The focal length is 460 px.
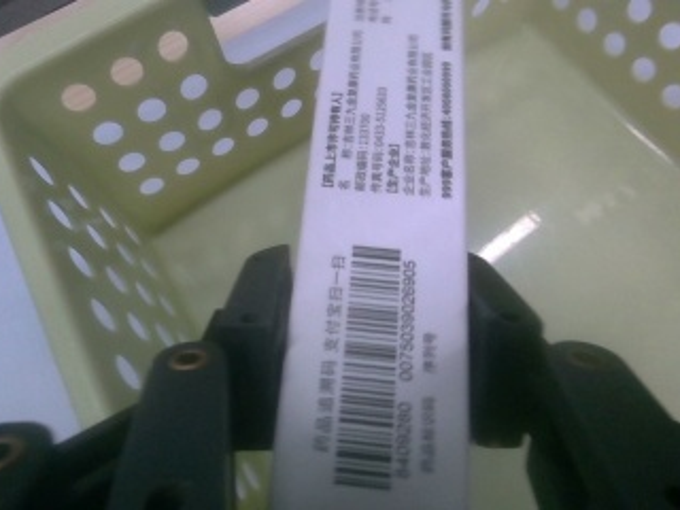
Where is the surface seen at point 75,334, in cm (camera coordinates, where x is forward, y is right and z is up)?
(9.0, -5.4, -1.6)

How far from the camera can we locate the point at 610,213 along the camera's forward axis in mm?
180

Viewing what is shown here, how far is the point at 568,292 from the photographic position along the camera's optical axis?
6.71 inches

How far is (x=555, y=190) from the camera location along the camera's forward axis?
184 mm

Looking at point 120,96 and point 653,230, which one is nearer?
point 120,96

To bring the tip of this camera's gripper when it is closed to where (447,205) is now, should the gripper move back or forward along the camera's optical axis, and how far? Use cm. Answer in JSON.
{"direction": "back", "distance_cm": 2.8}

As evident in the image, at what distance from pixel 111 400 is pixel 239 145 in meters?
0.119

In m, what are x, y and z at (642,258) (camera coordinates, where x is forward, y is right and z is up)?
(0.174, 0.111, -0.001)

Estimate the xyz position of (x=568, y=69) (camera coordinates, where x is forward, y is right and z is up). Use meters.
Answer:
(0.203, 0.098, 0.080)

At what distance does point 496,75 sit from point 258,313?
17.5cm

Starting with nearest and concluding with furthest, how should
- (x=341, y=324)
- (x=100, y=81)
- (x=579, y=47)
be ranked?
(x=341, y=324)
(x=100, y=81)
(x=579, y=47)

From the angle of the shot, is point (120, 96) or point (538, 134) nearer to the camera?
point (120, 96)

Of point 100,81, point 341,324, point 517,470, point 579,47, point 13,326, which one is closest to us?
point 341,324

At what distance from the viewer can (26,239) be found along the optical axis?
9.7cm

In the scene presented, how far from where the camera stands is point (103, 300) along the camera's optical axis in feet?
0.346

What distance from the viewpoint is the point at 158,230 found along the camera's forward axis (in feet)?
0.599

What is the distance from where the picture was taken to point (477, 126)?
0.195 metres

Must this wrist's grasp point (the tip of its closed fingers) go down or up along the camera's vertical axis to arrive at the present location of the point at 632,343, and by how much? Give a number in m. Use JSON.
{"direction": "down", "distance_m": 0.023}

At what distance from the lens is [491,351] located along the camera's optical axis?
7.6 cm

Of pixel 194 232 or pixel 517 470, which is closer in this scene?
pixel 517 470

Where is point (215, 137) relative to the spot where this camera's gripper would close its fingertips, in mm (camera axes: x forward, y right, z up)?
(52, -49, 51)

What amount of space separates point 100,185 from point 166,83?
1.69 inches

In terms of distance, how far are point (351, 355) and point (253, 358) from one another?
0.016 metres

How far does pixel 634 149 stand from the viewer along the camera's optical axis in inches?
7.42

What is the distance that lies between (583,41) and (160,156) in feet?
0.573

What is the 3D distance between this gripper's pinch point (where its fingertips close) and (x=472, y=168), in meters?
0.099

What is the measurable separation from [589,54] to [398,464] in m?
0.192
